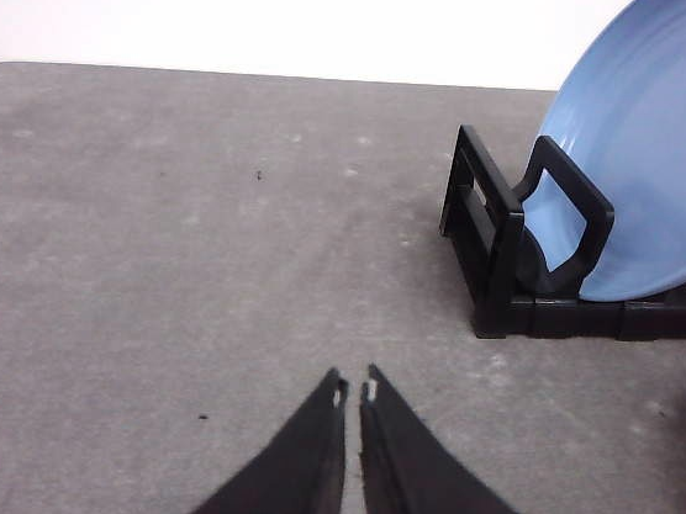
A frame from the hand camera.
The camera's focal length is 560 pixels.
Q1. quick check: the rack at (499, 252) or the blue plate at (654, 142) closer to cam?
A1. The rack is nearer.

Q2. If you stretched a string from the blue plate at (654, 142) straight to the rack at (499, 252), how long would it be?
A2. Straight line: 5.2 in.

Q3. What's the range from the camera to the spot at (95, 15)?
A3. Its depth is about 25.7 in.

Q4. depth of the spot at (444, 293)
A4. 13.5 in, roughly.

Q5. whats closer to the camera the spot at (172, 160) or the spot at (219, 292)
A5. That would be the spot at (219, 292).

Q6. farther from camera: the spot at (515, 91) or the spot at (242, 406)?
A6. The spot at (515, 91) is more distant.

